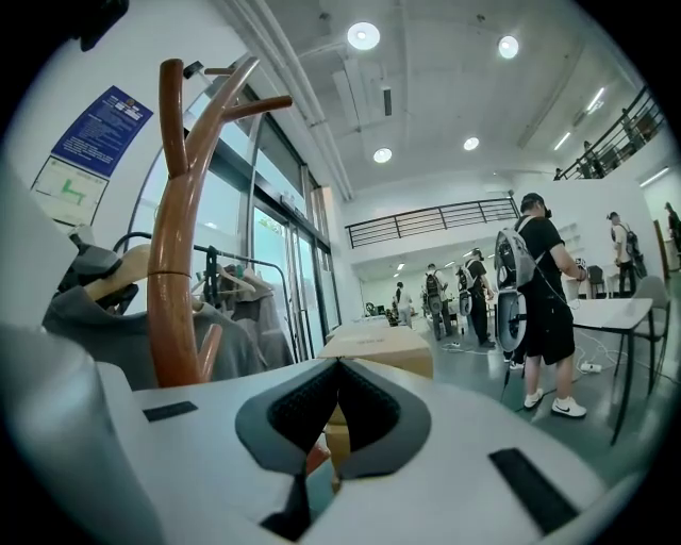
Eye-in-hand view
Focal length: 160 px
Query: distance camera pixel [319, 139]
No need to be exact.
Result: 283 centimetres.
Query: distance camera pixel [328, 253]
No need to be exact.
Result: 376 centimetres.
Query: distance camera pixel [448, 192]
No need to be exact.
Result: 416 centimetres.
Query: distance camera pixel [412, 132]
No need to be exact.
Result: 304 centimetres.
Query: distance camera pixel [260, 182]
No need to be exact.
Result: 152 centimetres.
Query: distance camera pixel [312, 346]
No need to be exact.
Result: 215 centimetres.
